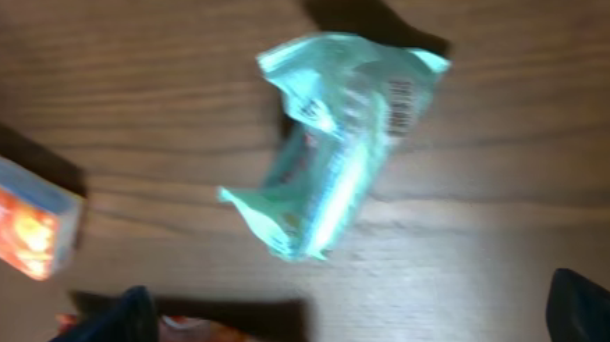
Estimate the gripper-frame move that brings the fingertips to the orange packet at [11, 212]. 18.7 cm left, 6.5 cm down and 14.4 cm forward.
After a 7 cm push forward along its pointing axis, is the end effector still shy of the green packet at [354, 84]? Yes.
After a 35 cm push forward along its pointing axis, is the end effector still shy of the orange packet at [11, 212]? No.
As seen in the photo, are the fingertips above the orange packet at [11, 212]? No.
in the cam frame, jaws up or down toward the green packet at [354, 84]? Up.
